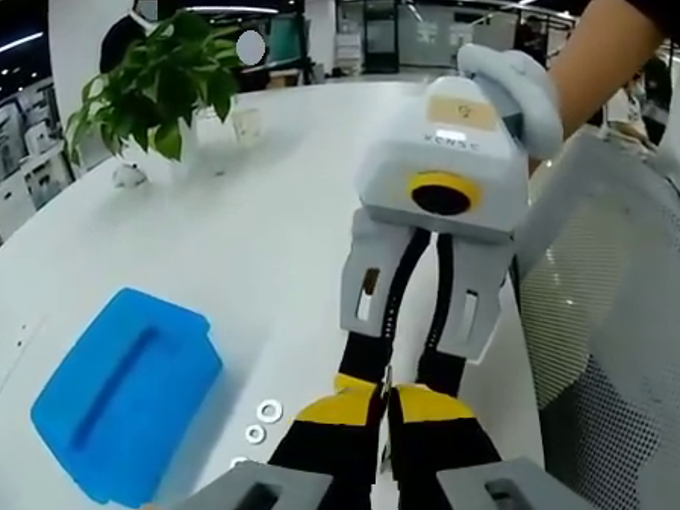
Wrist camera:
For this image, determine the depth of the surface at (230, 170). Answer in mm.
About 595 mm from the camera.
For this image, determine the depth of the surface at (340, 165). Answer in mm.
About 551 mm from the camera.
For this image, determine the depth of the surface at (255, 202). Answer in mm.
About 468 mm from the camera.
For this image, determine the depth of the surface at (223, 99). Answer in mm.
About 531 mm from the camera.
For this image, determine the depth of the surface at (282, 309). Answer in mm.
About 292 mm from the camera.
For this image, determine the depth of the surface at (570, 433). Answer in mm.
About 175 mm from the camera.
